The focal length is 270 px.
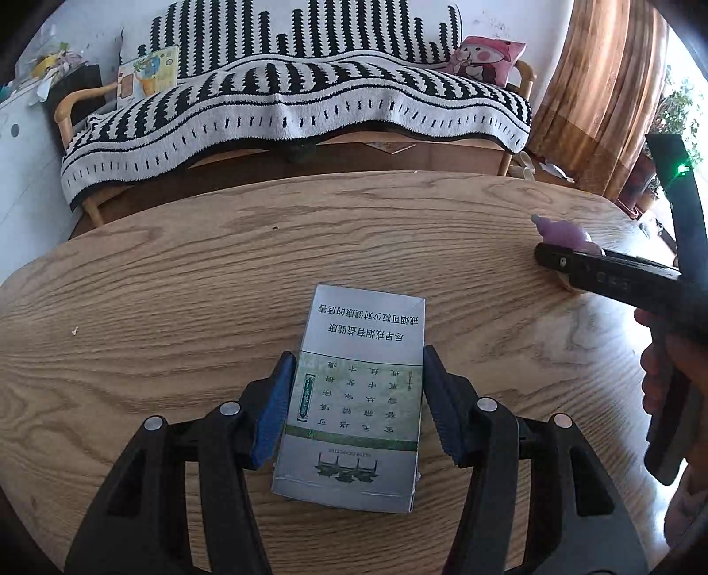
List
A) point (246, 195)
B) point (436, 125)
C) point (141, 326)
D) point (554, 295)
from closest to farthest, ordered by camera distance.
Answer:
1. point (141, 326)
2. point (554, 295)
3. point (246, 195)
4. point (436, 125)

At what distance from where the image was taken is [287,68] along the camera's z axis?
55.9cm

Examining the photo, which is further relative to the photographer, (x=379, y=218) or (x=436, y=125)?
(x=436, y=125)

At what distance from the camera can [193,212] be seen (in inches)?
7.71

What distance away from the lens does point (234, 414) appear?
6.9 centimetres

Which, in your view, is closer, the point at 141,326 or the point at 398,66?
the point at 141,326

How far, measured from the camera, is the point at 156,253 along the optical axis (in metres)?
0.167

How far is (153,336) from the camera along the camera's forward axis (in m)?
0.127

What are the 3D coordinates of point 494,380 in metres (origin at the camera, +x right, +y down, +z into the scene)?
(0.076, 0.052, 0.129)

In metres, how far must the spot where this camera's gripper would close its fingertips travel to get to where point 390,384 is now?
0.026

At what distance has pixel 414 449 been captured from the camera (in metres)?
0.091

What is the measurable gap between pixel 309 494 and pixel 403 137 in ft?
2.686

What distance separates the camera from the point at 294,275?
0.536 ft

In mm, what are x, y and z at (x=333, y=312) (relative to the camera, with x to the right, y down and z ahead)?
(-11, 13, 134)

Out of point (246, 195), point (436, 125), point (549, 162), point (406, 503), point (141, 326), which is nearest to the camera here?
point (406, 503)

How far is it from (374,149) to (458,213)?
1.238 metres

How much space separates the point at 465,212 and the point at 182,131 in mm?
680

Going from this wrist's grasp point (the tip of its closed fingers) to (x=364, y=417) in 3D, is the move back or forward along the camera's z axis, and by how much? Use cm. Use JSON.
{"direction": "back", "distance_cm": 2.9}

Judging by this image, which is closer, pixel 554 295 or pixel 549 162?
pixel 554 295

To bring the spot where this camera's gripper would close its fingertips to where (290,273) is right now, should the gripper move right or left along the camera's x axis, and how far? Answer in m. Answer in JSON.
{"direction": "left", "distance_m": 0.039}

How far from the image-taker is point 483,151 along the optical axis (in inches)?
33.28

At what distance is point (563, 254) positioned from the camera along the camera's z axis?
0.149 meters

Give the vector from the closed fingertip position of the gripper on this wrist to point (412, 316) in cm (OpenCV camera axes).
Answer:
(2.9, -2.0, 0.1)

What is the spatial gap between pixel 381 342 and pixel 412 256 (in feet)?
0.254

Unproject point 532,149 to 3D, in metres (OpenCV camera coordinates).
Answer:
(1.369, -1.053, 1.569)

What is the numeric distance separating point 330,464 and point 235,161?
0.753m

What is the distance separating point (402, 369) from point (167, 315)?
0.140 m
